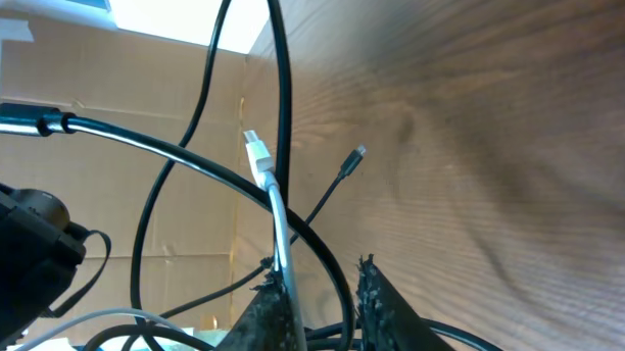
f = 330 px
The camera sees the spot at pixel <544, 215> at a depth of 7 in.
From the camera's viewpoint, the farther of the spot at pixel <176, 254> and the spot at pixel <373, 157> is the spot at pixel <176, 254>.
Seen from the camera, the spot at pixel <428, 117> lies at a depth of 10 in.
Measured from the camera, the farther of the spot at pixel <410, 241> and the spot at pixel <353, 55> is the spot at pixel <353, 55>.
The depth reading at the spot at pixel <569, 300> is 6 in.
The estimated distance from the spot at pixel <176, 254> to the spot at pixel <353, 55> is 29 in.
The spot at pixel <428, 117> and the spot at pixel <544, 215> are 5 in apart.
